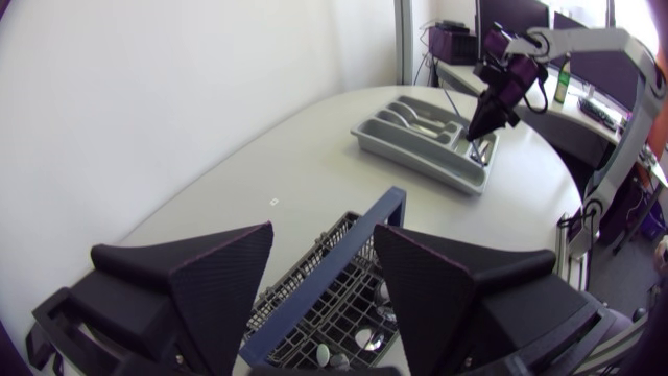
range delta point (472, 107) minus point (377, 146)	173 millimeters.
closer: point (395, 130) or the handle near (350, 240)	The handle near (350, 240).
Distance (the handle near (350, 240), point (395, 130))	474 millimeters.
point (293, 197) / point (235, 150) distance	321 millimeters.
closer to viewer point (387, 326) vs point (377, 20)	Point (387, 326).
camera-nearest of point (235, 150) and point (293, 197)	Point (293, 197).
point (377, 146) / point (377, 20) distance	845 millimeters.
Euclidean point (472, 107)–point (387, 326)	838 millimeters.
